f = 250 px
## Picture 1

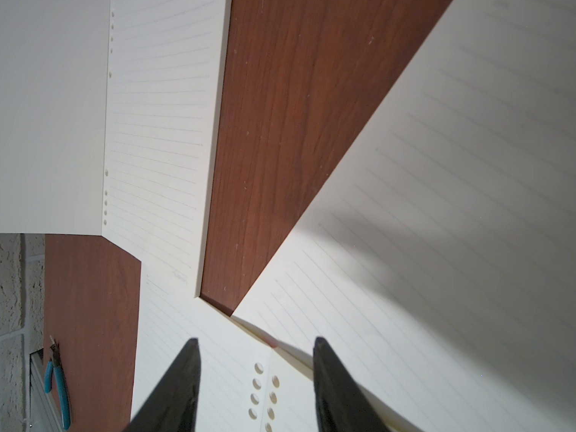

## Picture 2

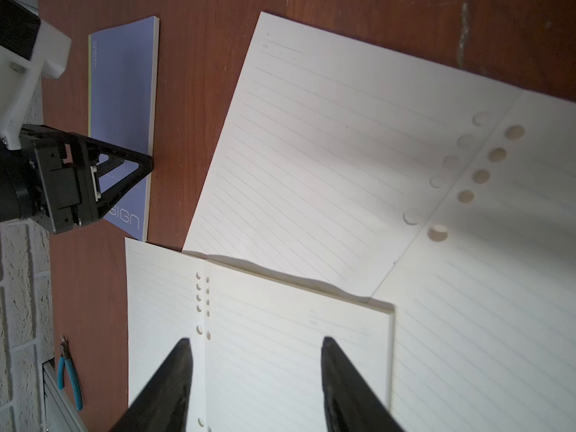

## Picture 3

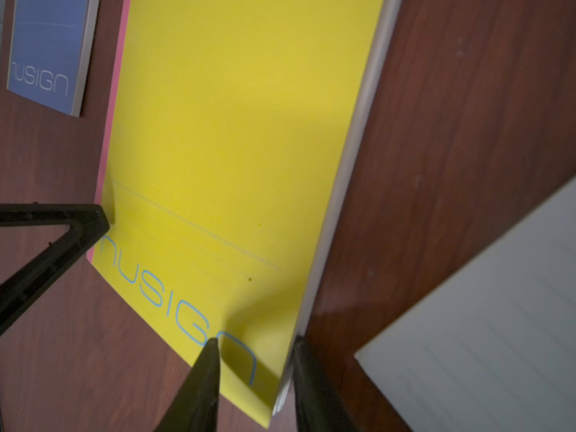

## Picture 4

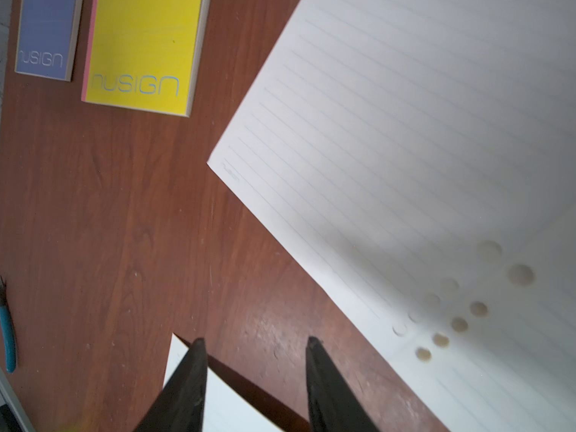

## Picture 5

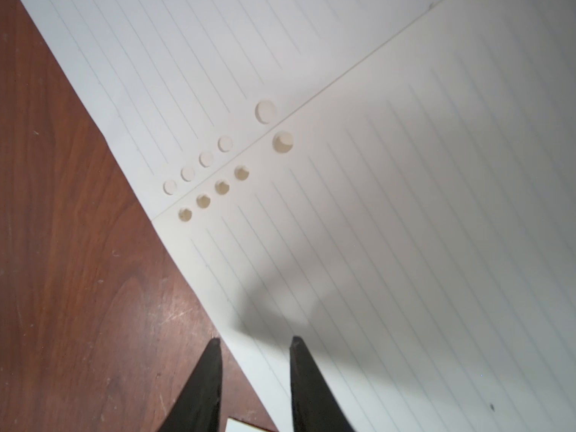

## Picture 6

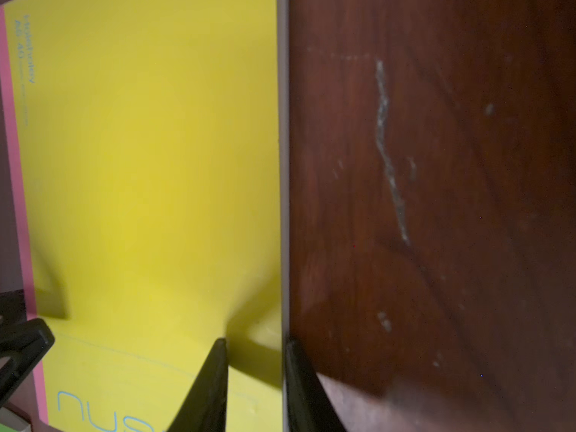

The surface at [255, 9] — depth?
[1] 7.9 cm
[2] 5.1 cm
[1] 7.9 cm
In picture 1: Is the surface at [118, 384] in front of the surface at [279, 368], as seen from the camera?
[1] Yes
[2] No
[2] No
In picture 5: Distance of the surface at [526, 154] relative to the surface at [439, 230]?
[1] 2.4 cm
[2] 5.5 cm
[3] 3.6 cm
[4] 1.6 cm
[3] 3.6 cm
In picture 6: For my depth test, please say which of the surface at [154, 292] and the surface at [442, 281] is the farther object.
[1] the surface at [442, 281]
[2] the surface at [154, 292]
[2] the surface at [154, 292]
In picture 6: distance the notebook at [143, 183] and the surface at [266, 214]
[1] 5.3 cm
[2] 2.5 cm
[1] 5.3 cm
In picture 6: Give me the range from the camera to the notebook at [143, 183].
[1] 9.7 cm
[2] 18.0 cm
[1] 9.7 cm
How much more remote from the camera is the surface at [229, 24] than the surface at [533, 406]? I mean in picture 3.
2.5 cm
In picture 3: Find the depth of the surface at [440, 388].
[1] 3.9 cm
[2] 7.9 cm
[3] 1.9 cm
[2] 7.9 cm
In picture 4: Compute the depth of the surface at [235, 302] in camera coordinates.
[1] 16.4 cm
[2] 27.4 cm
[1] 16.4 cm
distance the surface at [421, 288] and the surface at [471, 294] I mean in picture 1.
1.5 cm
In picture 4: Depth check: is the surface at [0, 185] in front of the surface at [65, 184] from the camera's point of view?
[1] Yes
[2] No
[2] No
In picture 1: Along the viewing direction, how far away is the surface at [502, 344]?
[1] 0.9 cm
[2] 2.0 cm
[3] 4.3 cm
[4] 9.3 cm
[4] 9.3 cm
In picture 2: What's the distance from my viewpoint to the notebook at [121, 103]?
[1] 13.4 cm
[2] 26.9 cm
[2] 26.9 cm
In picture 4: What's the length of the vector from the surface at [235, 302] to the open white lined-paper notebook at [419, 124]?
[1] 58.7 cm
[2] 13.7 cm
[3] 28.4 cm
[2] 13.7 cm
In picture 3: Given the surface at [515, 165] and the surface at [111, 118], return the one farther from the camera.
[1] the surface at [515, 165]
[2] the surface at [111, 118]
[2] the surface at [111, 118]
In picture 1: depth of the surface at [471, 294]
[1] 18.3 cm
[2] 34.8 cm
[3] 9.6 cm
[3] 9.6 cm
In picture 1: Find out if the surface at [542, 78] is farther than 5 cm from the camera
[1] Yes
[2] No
[1] Yes
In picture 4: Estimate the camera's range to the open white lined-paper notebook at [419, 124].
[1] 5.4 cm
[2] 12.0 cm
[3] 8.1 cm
[2] 12.0 cm
